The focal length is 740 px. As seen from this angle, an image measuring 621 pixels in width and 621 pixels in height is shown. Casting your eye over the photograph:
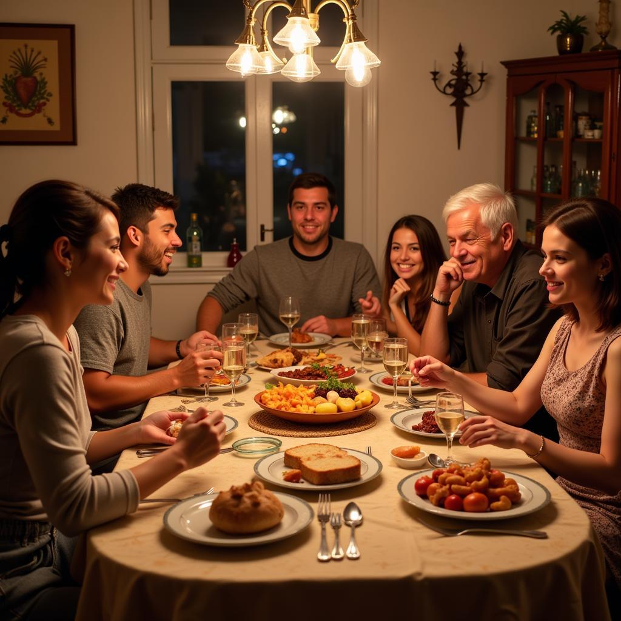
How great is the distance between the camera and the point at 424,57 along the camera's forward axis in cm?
443

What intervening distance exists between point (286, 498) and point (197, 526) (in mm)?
189

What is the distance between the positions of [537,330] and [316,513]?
127 centimetres

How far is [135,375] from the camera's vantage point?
268 cm

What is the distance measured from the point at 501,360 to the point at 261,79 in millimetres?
2704

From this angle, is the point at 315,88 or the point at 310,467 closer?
the point at 310,467

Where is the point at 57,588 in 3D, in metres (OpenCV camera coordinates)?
(-0.52, 0.57, 1.54)

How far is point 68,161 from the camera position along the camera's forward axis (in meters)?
4.32

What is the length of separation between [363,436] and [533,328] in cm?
83

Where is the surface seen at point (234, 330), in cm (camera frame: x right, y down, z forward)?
(-26, 7, 253)

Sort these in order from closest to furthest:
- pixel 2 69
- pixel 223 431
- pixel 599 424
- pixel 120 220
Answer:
pixel 223 431 → pixel 599 424 → pixel 120 220 → pixel 2 69

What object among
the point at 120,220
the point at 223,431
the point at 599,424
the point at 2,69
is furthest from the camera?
the point at 2,69

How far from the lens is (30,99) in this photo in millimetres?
4250

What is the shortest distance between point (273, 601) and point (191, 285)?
11.2 ft

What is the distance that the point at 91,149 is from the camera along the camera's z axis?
4.32m

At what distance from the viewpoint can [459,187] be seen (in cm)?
458

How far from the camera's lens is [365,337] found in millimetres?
2588

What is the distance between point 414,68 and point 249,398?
112 inches

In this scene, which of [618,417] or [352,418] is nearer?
[618,417]

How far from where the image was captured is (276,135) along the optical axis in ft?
15.0

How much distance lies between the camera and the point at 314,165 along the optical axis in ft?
15.2

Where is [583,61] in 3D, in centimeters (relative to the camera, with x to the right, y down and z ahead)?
(144, -131, 391)

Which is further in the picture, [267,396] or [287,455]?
[267,396]
